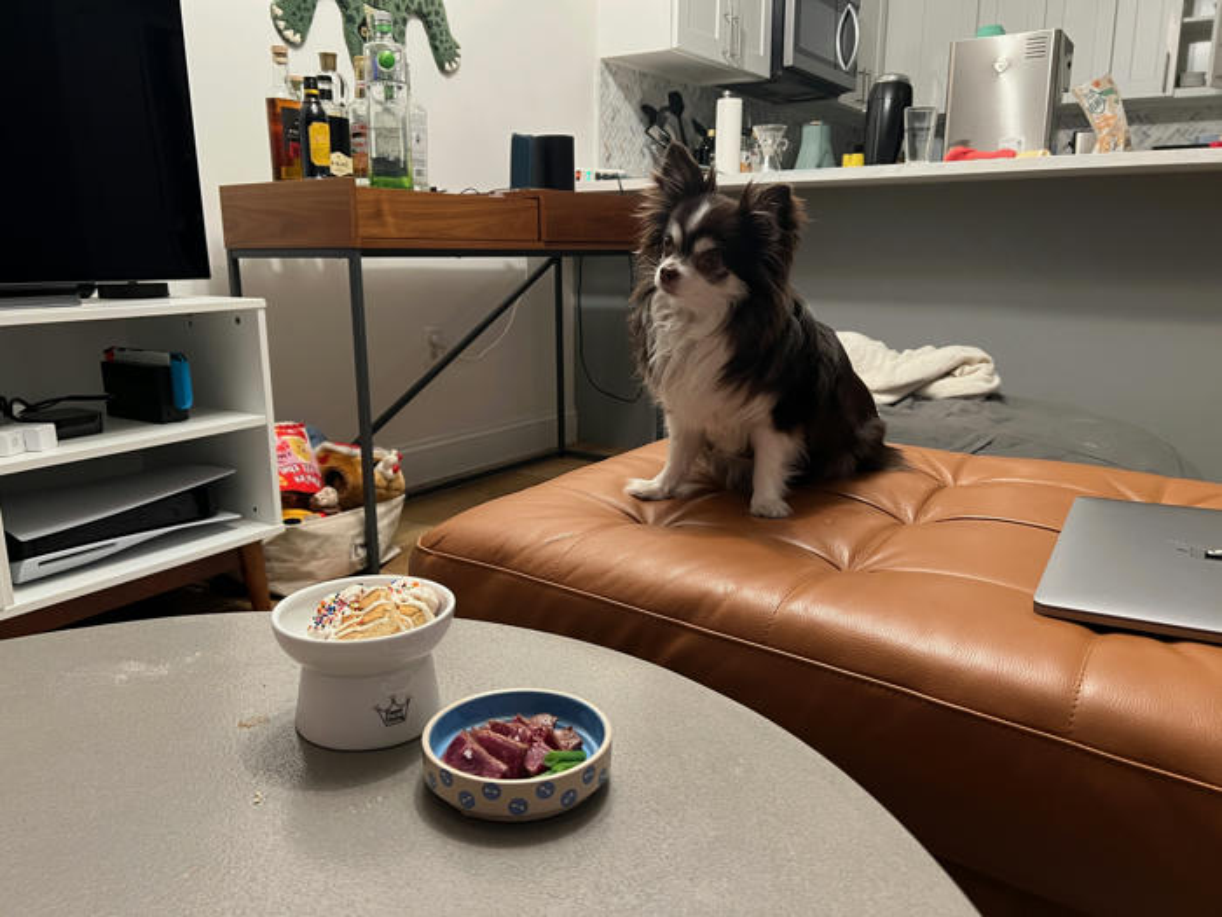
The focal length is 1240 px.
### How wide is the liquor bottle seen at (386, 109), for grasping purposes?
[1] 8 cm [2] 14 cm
[1] 8 cm

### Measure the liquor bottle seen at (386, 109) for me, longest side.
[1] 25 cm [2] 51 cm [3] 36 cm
[3] 36 cm

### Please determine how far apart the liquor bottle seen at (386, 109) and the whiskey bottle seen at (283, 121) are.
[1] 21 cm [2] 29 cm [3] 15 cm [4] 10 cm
[1] 21 cm

